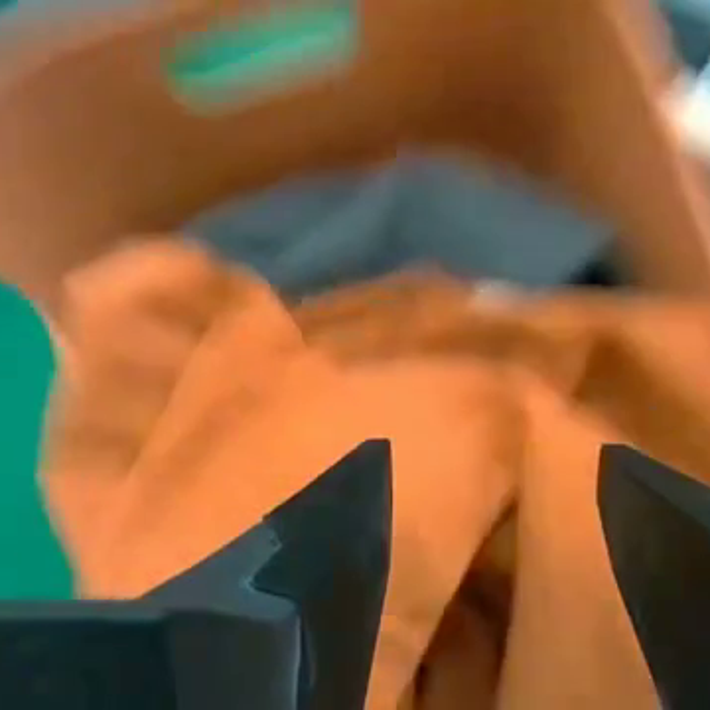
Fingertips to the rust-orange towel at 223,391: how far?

Around 86 mm

